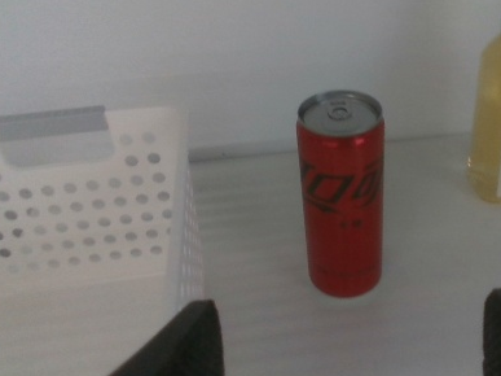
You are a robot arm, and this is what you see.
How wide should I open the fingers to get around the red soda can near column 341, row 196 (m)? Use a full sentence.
The breadth of the red soda can near column 341, row 196 is about 0.051 meters.

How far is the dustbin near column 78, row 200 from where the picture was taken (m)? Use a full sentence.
The dustbin near column 78, row 200 is at a depth of 0.410 meters.

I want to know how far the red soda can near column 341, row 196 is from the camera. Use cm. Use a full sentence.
Measured from the camera, the red soda can near column 341, row 196 is 35.9 centimeters away.

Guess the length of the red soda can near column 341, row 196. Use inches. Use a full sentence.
The span of the red soda can near column 341, row 196 along its longest direction is 5.7 inches.

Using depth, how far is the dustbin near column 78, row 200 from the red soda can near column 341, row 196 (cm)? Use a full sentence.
Going straight from the dustbin near column 78, row 200 to the red soda can near column 341, row 196 covers 19.0 centimeters.

